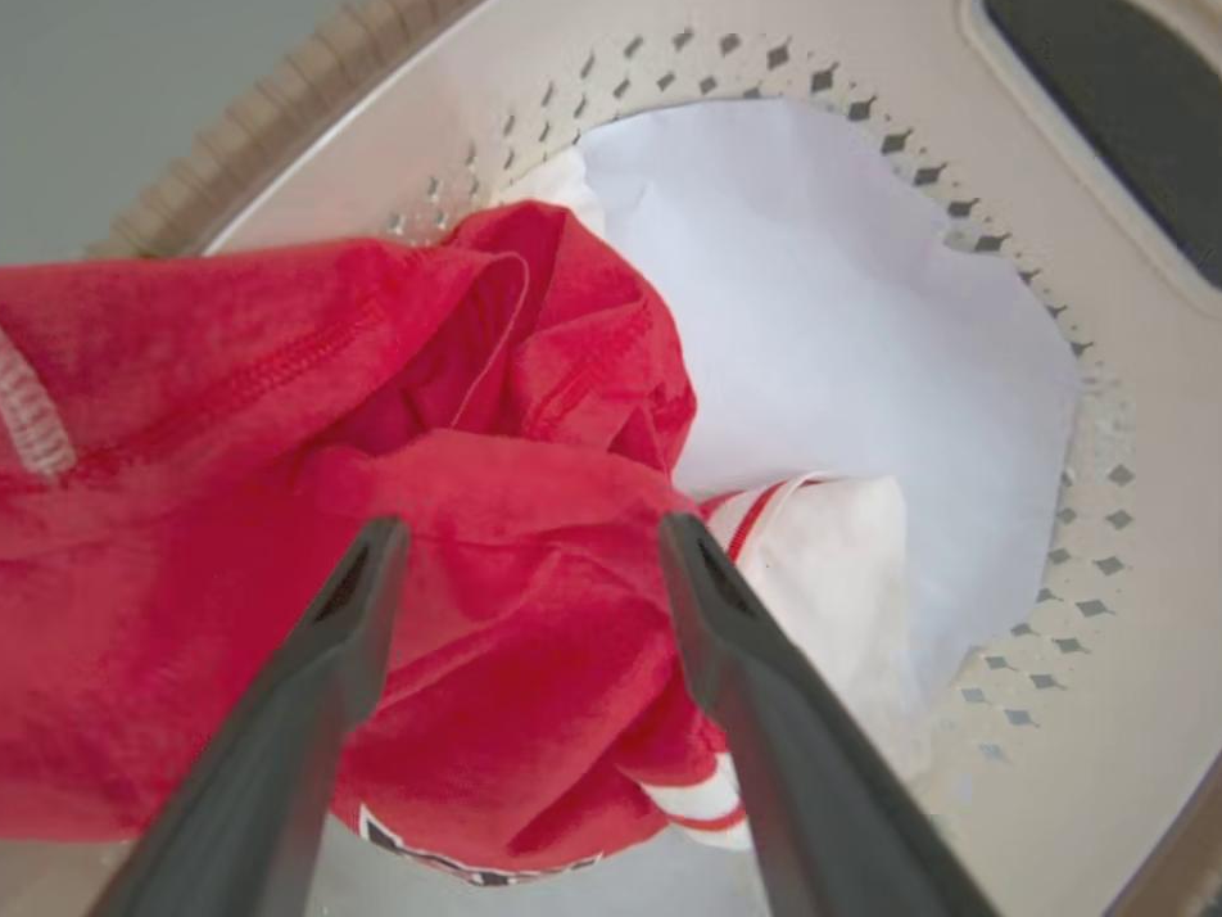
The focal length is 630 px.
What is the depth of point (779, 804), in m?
0.07
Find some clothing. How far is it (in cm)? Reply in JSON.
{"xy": [443, 379], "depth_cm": 13.7}
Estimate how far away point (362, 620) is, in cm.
8.4
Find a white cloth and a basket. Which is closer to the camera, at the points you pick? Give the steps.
White cloth: pixel (882, 366), depth ≈ 19.9 cm
Basket: pixel (1132, 719), depth ≈ 14.5 cm
Depths: 14.5 < 19.9
Closer to the camera: basket
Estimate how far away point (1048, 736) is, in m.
0.16
